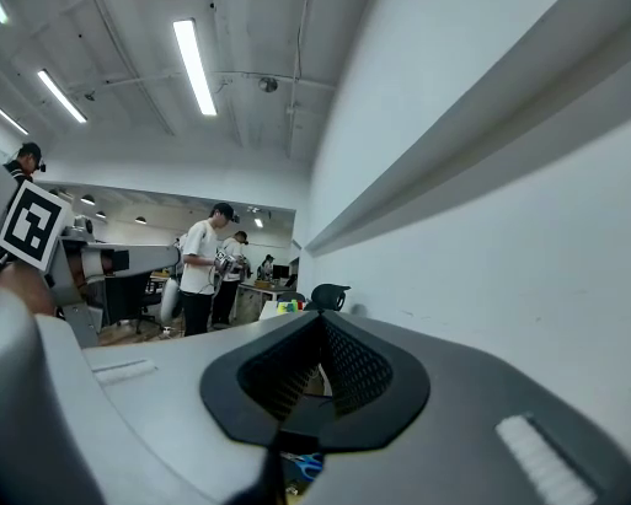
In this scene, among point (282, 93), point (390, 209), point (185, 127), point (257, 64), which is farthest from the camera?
point (185, 127)

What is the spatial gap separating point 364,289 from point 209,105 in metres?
2.400

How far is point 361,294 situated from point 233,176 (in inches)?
111.12

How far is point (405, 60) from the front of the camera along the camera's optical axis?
1.254ft

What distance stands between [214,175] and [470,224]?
3382 millimetres

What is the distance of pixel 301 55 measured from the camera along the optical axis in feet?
3.798

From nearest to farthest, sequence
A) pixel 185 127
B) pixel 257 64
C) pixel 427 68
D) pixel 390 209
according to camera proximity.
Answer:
pixel 427 68 < pixel 390 209 < pixel 257 64 < pixel 185 127

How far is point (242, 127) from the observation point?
7.829 feet

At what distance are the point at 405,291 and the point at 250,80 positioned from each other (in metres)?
2.591

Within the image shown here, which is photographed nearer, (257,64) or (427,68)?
(427,68)

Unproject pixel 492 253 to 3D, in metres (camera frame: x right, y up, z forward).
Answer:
(0.415, -0.019, 0.336)

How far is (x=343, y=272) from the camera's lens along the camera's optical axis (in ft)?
4.571

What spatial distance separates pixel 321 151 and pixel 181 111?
2.496 metres

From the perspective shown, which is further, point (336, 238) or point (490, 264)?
point (336, 238)

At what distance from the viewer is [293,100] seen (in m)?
1.647

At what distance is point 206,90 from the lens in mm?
1314

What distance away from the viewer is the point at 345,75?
1136 mm

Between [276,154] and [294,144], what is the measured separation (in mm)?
520

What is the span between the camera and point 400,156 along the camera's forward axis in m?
0.470

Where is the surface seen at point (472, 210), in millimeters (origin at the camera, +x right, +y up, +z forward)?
(414, 97, 387)

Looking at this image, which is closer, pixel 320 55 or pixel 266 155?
pixel 320 55

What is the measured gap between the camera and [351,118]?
0.960 meters

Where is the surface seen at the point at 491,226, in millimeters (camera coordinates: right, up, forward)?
(419, 46, 336)
